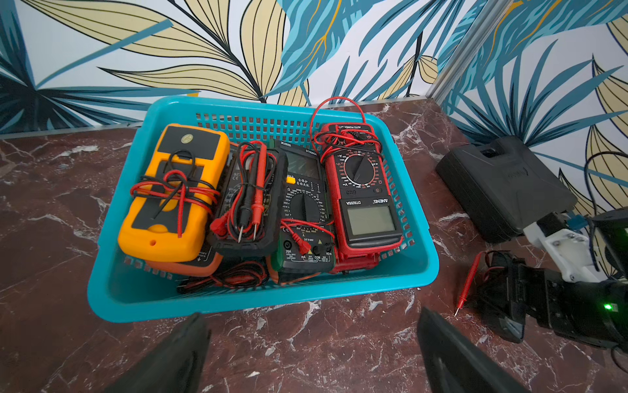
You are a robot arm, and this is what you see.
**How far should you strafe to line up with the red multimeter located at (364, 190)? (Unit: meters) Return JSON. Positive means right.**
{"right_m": 0.072}

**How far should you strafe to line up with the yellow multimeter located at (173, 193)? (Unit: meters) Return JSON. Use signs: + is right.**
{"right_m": -0.129}

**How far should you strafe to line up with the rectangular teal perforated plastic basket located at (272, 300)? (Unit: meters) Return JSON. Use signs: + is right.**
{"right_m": -0.038}

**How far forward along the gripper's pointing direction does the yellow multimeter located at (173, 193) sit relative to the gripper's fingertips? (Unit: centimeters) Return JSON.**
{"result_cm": 11.9}

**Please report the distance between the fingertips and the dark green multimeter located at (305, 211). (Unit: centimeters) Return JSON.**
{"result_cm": 18.3}

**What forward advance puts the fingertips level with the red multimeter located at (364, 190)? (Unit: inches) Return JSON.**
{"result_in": 8.5}

